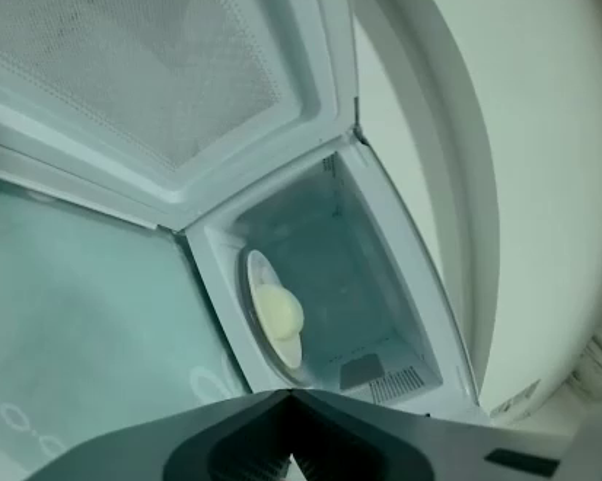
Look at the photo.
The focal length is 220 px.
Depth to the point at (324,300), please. 0.453 m
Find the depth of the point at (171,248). 0.249 m
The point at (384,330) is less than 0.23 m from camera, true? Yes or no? No
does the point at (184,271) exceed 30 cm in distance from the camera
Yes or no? No
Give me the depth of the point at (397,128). 0.658 m
